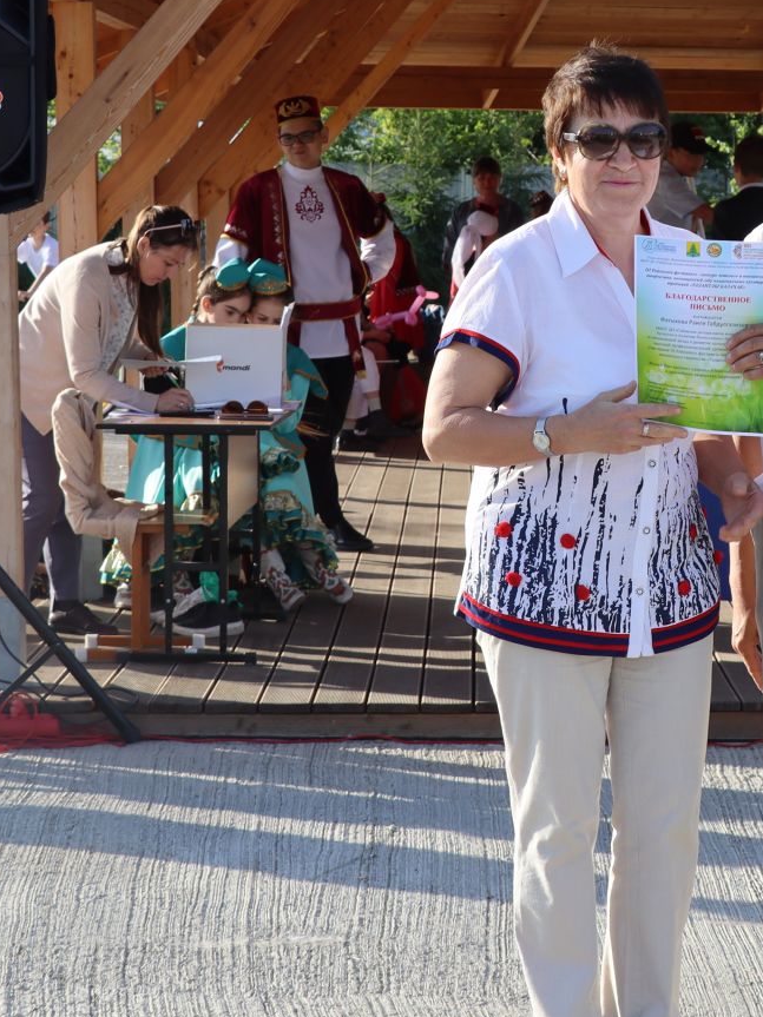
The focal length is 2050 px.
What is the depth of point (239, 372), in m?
7.129
